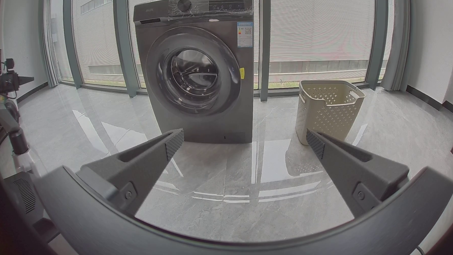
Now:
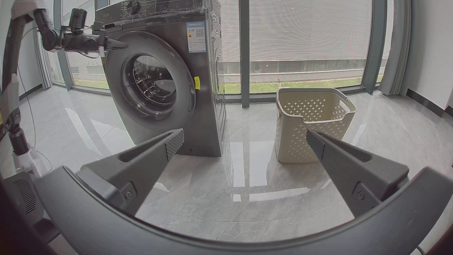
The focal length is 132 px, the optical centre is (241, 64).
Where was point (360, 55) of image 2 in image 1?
[361, 55]
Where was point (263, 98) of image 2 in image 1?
[279, 93]
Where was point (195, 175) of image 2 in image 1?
[231, 161]
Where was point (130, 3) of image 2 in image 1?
[181, 1]
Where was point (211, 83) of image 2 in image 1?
[253, 73]
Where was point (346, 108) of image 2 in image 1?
[356, 96]
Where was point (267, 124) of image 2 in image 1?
[285, 114]
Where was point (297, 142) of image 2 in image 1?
[319, 124]
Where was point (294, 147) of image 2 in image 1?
[316, 128]
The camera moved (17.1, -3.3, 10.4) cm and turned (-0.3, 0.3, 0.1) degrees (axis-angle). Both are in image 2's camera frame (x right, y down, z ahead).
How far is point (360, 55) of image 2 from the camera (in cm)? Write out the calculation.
Match in image 1: (361, 55)
Lens distortion: too large to triangulate
Depth by eye ≈ 114.7 cm
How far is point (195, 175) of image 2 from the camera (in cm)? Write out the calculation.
Match in image 1: (231, 161)
Lens distortion: too large to triangulate
Depth by eye ≈ 52.4 cm
